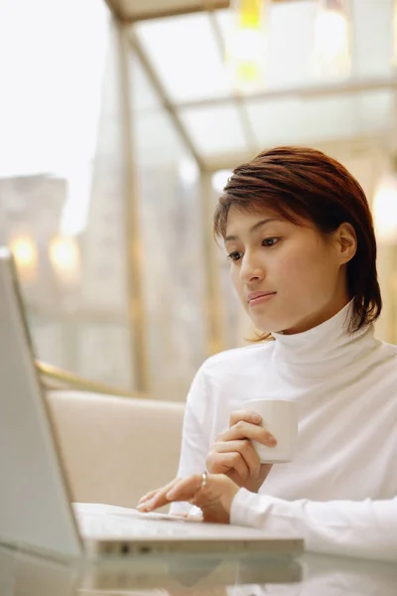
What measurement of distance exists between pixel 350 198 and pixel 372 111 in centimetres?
492

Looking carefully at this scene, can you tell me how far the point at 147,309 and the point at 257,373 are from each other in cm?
383

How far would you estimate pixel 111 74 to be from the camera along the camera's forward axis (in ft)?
16.1

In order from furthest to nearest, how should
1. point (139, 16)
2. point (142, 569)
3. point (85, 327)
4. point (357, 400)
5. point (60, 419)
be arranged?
point (139, 16), point (85, 327), point (60, 419), point (357, 400), point (142, 569)

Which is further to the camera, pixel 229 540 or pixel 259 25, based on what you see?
pixel 259 25

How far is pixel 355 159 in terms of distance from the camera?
6.27 m

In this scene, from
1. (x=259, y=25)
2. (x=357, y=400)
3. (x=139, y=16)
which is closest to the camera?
(x=357, y=400)

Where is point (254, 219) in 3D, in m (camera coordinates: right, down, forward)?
(0.08, -0.12, 1.17)

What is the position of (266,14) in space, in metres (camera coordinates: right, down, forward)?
(0.29, -1.20, 3.39)

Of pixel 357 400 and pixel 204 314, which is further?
pixel 204 314

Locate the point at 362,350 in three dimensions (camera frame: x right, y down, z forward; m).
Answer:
(0.25, 0.08, 1.23)

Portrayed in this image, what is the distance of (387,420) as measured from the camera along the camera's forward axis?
45.3 inches

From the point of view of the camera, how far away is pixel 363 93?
5.54 meters

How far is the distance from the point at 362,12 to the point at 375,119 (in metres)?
1.17

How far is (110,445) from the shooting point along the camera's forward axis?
1531mm

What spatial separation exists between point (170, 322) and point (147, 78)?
1708mm

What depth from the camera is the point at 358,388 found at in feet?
3.92

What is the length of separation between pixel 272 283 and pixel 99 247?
11.0 feet

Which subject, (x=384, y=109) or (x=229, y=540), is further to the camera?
(x=384, y=109)

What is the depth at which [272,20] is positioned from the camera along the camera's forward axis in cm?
510

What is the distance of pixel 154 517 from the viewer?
0.90 meters

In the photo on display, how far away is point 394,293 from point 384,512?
16.3 feet

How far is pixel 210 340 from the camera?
6594 millimetres
